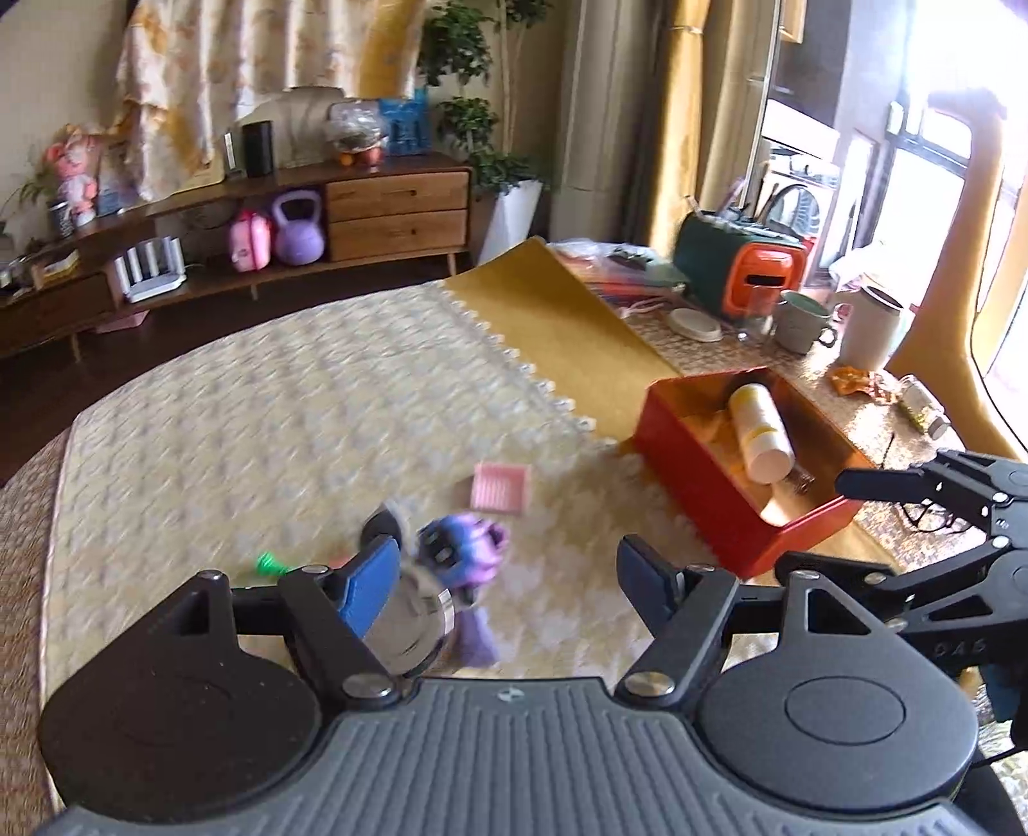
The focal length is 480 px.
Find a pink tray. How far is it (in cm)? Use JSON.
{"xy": [502, 487], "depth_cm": 38.3}
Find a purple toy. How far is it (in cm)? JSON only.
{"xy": [466, 547], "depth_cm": 29.0}
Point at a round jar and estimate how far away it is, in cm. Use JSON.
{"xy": [412, 624], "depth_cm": 25.4}
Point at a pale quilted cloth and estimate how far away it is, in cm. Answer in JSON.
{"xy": [257, 412], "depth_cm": 43.5}
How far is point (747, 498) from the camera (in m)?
0.310
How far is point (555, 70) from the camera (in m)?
1.492
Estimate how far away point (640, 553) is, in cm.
12.7
